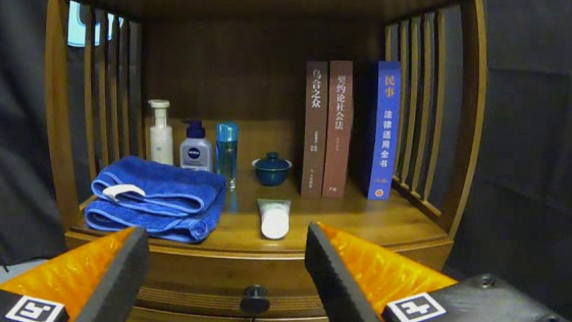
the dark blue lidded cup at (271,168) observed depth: 62 centimeters.
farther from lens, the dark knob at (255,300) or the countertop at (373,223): The countertop.
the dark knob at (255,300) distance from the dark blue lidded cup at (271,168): 30 centimeters.
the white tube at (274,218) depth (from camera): 44 centimeters.
